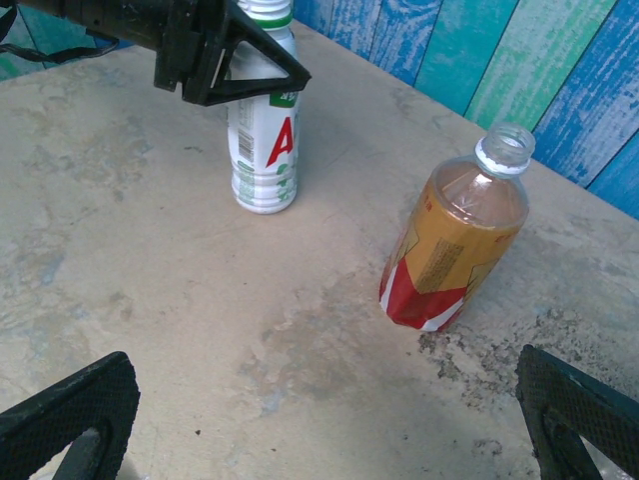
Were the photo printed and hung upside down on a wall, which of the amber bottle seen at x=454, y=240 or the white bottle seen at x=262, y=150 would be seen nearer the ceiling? the amber bottle
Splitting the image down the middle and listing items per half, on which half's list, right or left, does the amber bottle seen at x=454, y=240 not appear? left
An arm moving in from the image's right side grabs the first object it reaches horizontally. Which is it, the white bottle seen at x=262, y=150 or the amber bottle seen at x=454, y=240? the amber bottle
